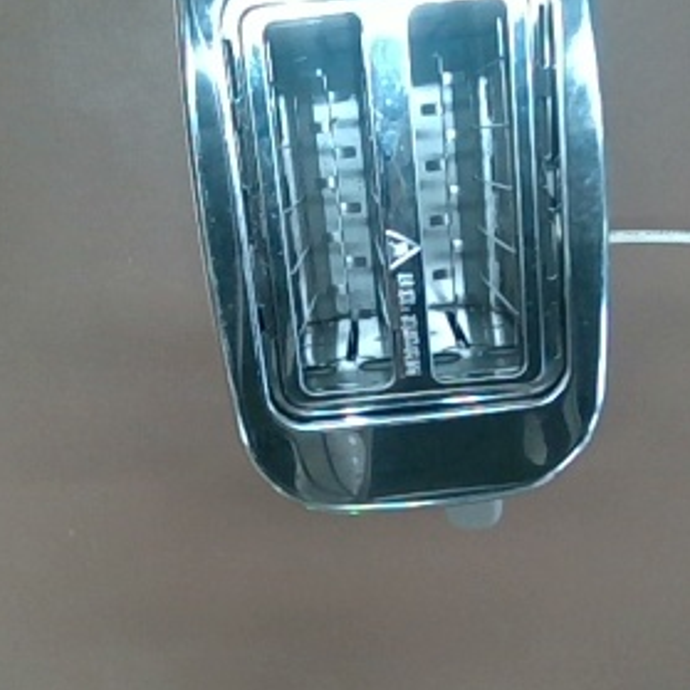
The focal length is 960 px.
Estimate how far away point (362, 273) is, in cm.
39.4
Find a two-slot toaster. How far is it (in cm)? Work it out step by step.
Location: (396, 176)
Opposite edges: (197, 199), (602, 145)
Apparent size = √((602 − 197)² + (199 − 145)²) = 409 px
Actual size ≈ 15.1 cm
Depth = focal length × actual size / apparent size = 960 × 15.1 / 409 = 35.4 cm
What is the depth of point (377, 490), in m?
0.389
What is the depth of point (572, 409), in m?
0.381
